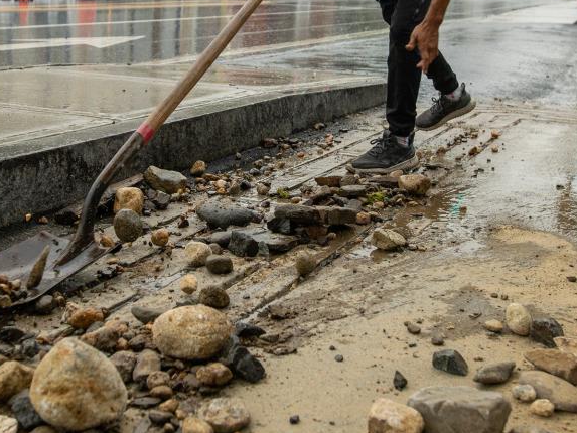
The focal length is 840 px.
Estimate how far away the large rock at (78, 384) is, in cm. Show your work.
Edges: (29, 390), (127, 390)
Physical size ≈ 20.8 cm
Size in the image = 127 - 29 = 98 px
Distance from the camera = focal length · physical size / size in the image = 840 · 20.8 / 98 = 178.3 cm
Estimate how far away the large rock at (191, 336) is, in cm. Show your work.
Edges: (150, 331), (232, 331)
Physical size ≈ 20.0 cm
Size in the image = 232 - 150 = 82 px
Distance from the camera = focal length · physical size / size in the image = 840 · 20.0 / 82 = 204.9 cm
